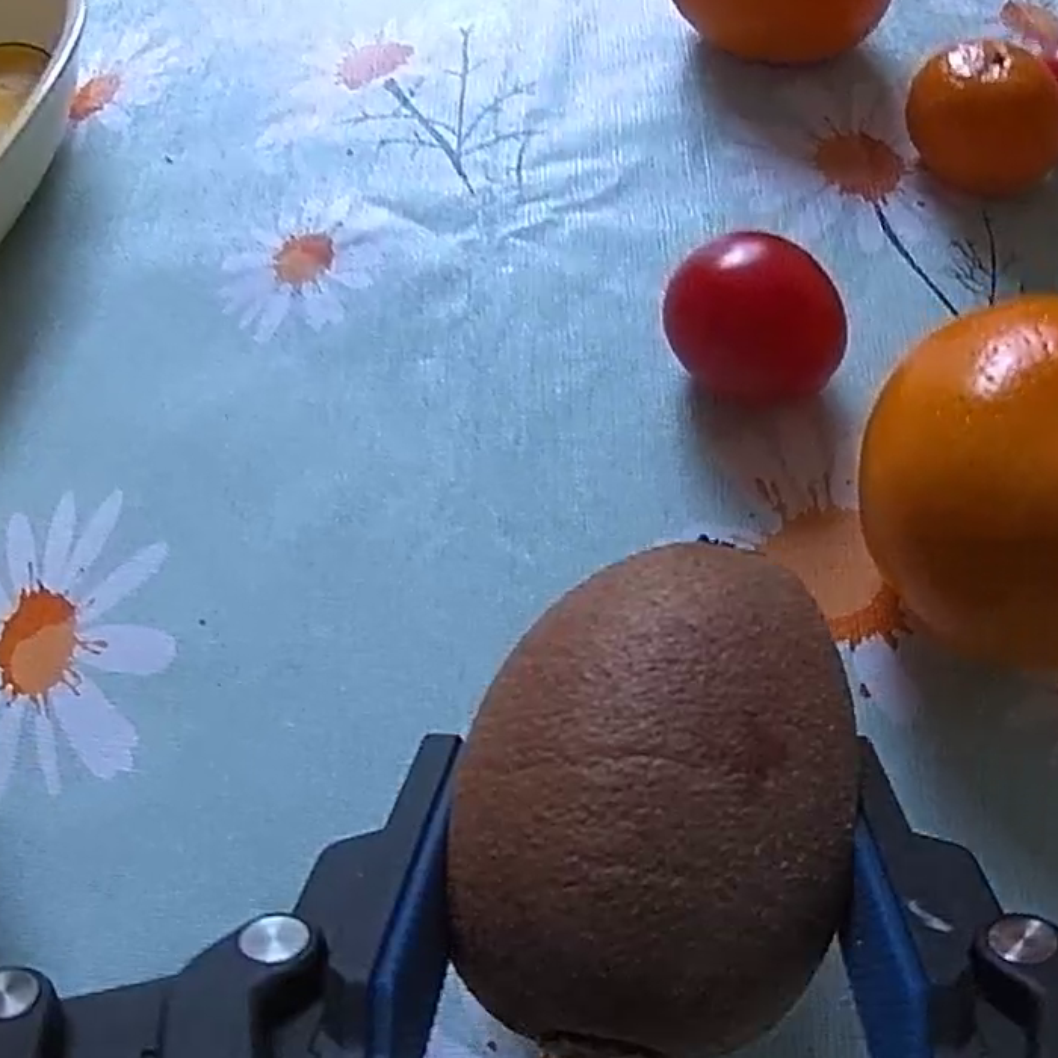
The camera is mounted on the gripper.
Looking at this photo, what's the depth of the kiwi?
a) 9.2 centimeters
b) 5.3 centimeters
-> a)
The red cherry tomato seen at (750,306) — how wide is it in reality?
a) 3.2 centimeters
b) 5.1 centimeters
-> a)
